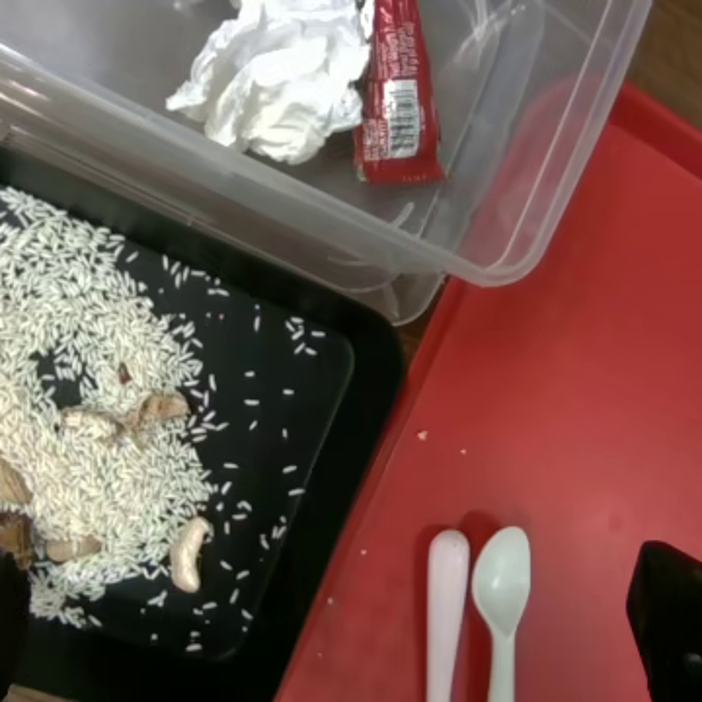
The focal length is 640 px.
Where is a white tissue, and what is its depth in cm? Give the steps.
Pixel: (270, 94)
Edge pixels: (186, 81), (353, 81)
Apparent size = 353 − 186 = 167 px
True size ≈ 6.8 cm
Distance from the camera = focal length × true size / apparent size = 640 × 6.8 / 167 = 26.1 cm
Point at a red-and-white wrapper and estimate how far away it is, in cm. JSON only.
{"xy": [398, 133], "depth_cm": 28.0}
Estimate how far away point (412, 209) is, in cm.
30.6
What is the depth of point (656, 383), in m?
0.347
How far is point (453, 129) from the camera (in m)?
0.310
